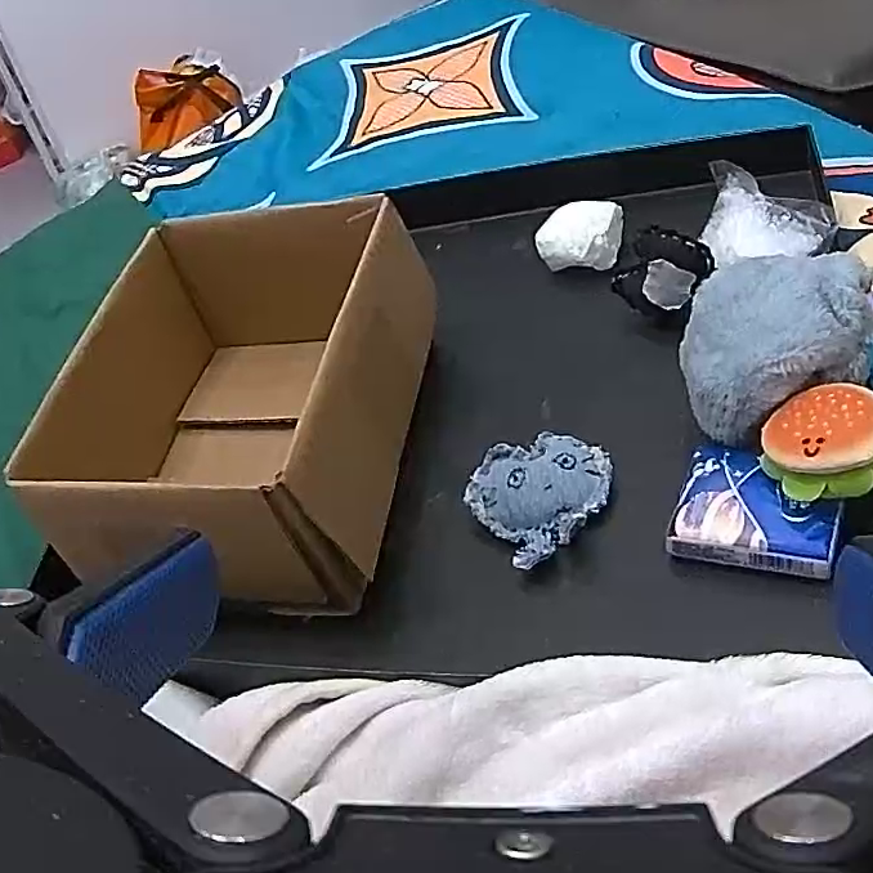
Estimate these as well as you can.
- Which object has the greater depth, the black plush at (662, 274) or the blue tissue pack at (756, 523)?
= black plush
- Which object has the greater depth, the grey fluffy plush at (769, 336) or the white wad at (578, 236)?
= white wad
- Which object has the greater depth, the small denim plush at (540, 491) or the burger toy at (833, 439)?
= small denim plush
- Which object has the greater depth, the black tray at (498, 607) or the open cardboard box at (241, 388)?
= open cardboard box
- Does the small denim plush at (540, 491) measure less than 10cm from side to side?
= yes
